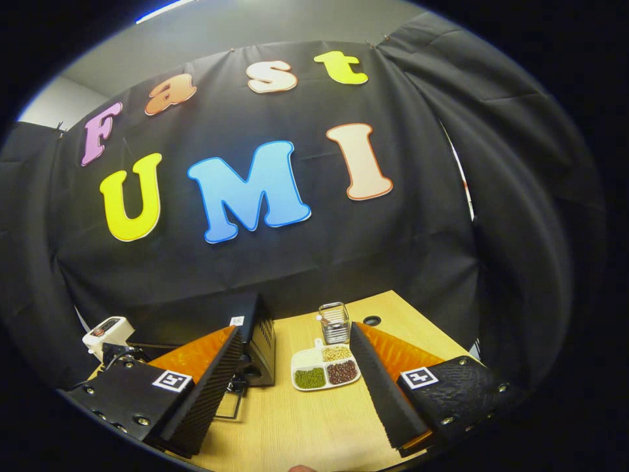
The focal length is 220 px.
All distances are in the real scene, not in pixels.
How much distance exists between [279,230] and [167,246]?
390 mm

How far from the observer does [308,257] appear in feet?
2.194

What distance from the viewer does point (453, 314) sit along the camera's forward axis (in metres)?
0.635

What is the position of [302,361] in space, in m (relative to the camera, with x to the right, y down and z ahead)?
(-0.021, 0.361, 0.446)

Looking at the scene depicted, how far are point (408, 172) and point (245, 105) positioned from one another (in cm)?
60.4

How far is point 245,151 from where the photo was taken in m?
0.573

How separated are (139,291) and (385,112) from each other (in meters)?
1.190

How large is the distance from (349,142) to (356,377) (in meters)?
0.737

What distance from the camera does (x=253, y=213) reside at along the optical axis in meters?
0.611

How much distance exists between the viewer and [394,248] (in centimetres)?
71.4

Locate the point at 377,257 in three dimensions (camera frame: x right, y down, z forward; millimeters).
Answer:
(223, 86, 710)

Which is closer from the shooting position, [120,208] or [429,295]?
[120,208]

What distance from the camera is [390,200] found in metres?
0.670

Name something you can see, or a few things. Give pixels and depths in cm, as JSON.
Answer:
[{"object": "divided snack plate", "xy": [325, 373], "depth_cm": 38.9}]

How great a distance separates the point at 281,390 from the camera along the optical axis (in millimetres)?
360

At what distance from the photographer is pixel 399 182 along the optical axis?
66.0cm

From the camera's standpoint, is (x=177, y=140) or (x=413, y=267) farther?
(x=413, y=267)
